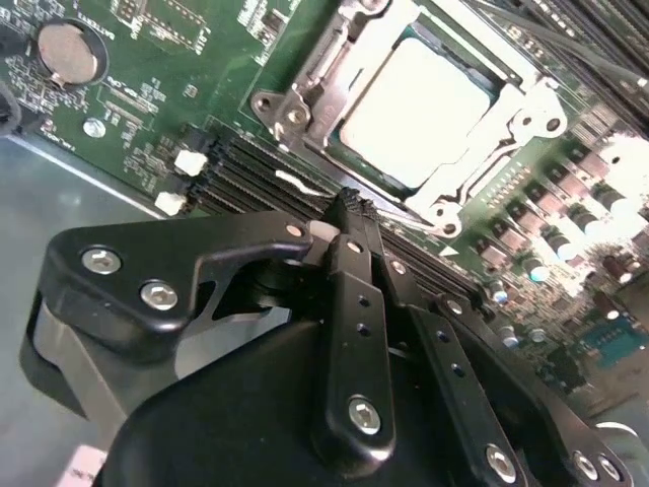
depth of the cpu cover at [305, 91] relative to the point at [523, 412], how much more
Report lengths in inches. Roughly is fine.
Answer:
2
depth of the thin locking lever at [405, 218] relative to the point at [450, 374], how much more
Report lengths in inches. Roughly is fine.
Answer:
4
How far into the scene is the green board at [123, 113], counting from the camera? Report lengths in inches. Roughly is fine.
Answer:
6
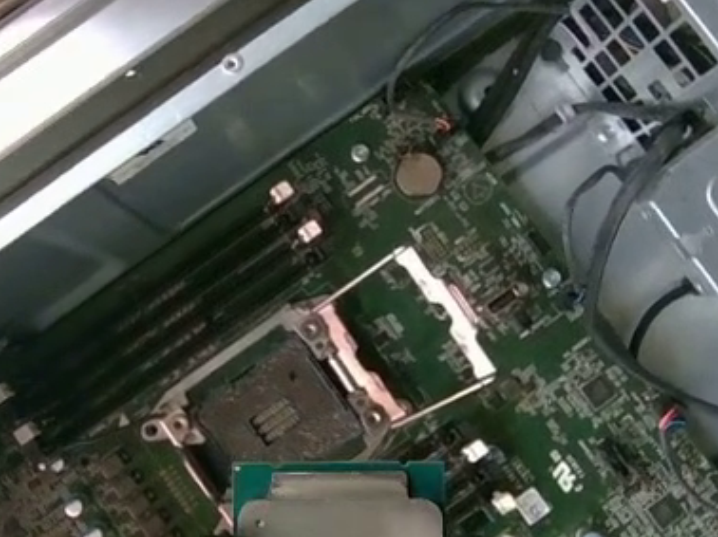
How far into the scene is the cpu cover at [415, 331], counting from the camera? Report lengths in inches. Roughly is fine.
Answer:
13
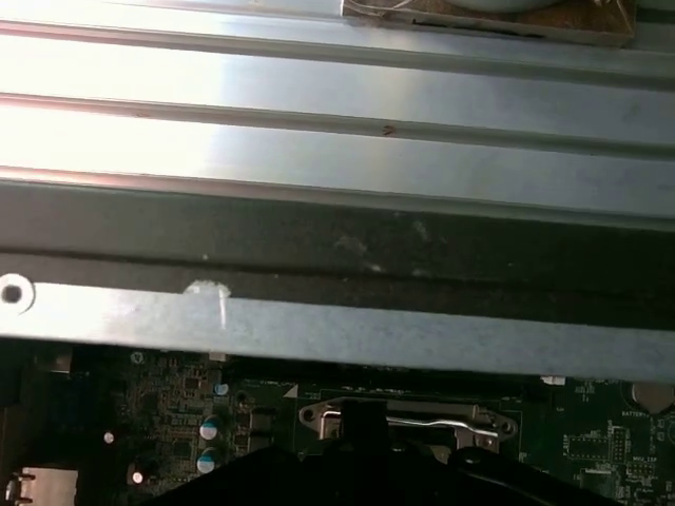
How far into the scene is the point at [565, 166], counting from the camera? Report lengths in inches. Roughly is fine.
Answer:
9
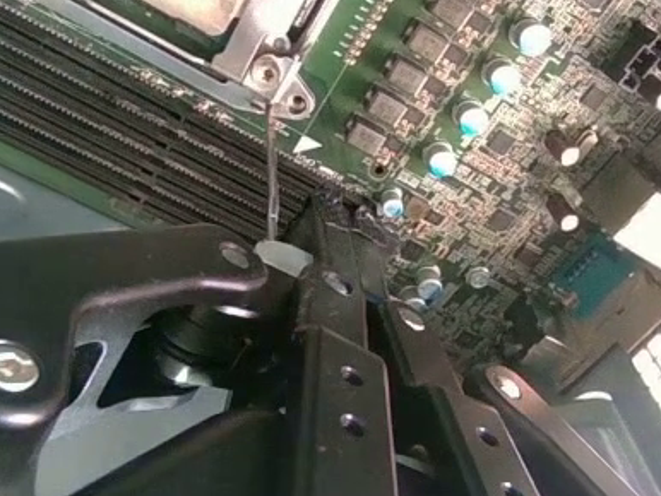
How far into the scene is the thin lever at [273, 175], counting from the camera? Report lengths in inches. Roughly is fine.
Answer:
8
